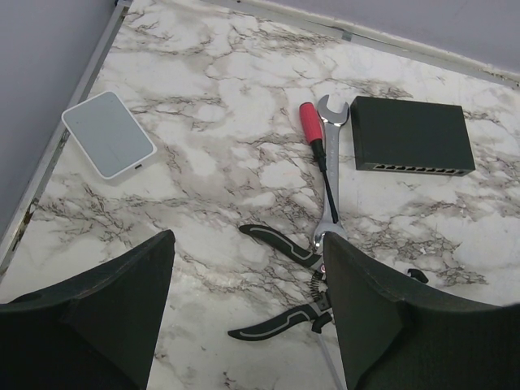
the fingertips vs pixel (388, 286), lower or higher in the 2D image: higher
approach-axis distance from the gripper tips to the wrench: 280 mm
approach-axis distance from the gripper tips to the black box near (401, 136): 251 mm
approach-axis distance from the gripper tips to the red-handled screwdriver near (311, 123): 261 mm
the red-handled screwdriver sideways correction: 71 mm right
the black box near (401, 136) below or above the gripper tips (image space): above
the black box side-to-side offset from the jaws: 191 mm right
